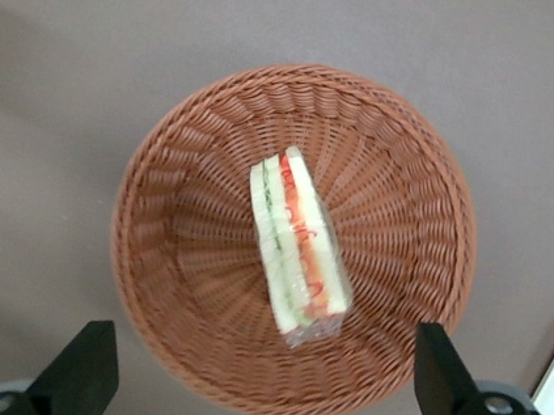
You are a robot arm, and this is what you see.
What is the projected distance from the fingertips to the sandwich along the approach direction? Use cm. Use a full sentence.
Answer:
The forward distance from the fingertips along the gripper's axis to the sandwich is 19.6 cm.
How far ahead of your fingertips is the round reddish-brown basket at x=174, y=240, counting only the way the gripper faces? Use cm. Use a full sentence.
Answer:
In the gripper's forward direction, the gap from the tips to the round reddish-brown basket measures 28.2 cm.
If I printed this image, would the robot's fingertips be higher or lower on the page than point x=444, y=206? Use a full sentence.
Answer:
In the image, the robot's fingertips appear lower than point x=444, y=206.
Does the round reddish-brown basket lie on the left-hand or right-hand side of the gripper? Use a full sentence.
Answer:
Horizontally, the round reddish-brown basket is offset from the gripper to the left.
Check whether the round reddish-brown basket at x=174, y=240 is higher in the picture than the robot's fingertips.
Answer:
Yes.
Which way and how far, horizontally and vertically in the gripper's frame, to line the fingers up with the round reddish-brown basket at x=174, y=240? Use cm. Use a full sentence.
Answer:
The sideways and vertical offset from the gripper's axis to the round reddish-brown basket at x=174, y=240 is 10.4 cm to the left and 5.9 cm down.
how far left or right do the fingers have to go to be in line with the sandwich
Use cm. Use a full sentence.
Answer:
Relative to the jaws, the side-to-side position of the sandwich is 0.6 cm to the right.
